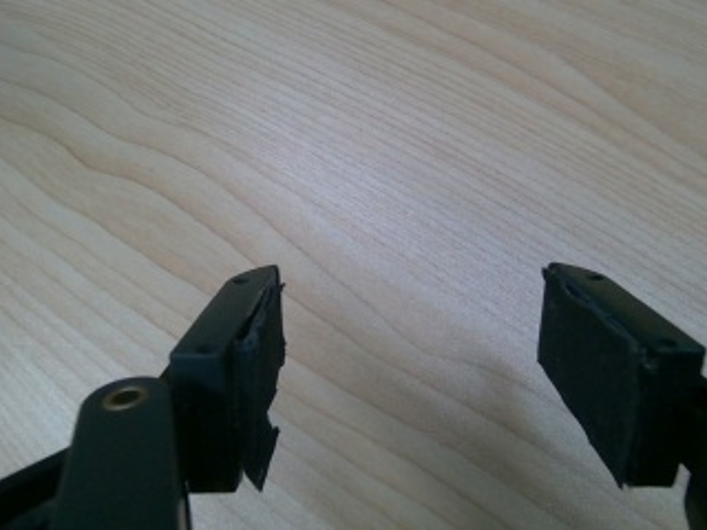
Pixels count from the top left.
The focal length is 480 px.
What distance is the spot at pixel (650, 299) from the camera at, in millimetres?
roughly 129 millimetres
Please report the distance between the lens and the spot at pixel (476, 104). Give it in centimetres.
roughly 16.2 centimetres
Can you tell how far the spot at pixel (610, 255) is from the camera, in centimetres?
roughly 13.5 centimetres
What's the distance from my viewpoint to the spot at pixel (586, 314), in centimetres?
roughly 7.7 centimetres
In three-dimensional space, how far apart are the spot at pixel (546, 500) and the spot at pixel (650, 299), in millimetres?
roughly 61 millimetres
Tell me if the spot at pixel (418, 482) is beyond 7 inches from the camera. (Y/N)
N
